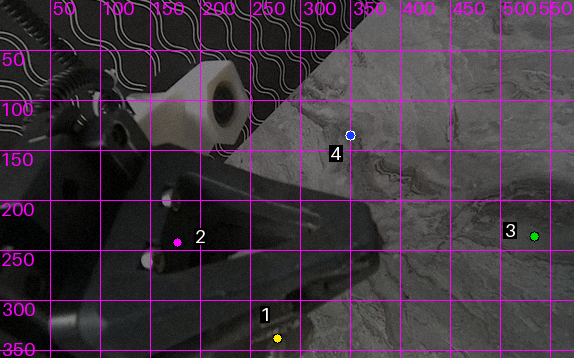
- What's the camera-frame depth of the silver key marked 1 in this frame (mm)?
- 121 mm
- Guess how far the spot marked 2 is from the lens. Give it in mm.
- 119 mm
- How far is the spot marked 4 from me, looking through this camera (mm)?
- 511 mm
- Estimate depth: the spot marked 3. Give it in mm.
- 321 mm
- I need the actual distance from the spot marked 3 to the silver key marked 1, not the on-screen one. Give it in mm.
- 287 mm
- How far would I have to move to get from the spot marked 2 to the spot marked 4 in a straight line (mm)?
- 416 mm
